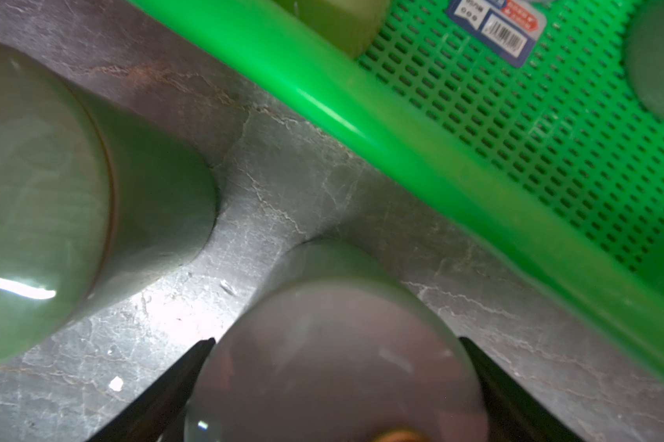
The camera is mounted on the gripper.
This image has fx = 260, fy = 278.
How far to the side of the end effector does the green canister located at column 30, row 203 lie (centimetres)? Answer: left 6.8 cm
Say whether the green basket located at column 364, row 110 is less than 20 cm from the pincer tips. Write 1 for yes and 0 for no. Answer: 1
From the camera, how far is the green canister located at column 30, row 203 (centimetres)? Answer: 6.0 cm
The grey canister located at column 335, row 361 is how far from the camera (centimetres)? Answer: 6.3 cm
